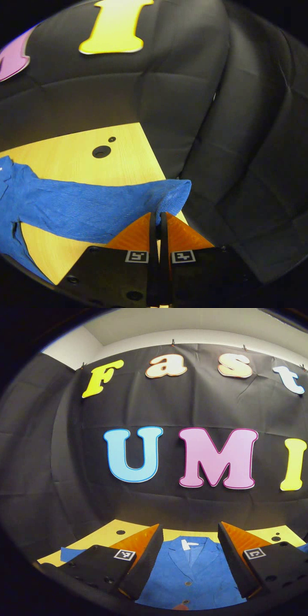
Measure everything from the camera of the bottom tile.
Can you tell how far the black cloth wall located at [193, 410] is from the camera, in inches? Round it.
21 in
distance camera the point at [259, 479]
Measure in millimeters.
456 mm
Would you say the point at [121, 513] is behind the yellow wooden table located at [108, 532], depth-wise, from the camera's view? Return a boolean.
true
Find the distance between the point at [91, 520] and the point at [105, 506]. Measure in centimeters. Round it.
23 cm
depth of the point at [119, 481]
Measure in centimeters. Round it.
72 cm
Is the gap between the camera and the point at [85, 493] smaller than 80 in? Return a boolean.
true
